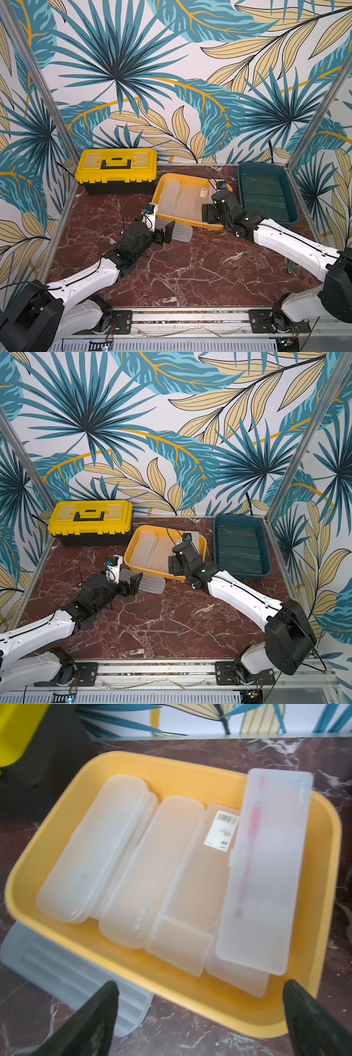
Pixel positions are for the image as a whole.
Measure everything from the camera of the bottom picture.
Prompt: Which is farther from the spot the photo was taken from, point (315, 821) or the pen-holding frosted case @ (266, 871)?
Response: point (315, 821)

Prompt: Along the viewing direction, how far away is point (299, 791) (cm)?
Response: approx. 19.1 cm

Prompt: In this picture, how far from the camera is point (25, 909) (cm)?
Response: approx. 25.6 cm

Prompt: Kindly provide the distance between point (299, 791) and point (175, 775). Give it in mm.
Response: approx. 166 mm

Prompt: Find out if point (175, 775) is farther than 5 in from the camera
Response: yes

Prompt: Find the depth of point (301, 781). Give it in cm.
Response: approx. 19.2 cm

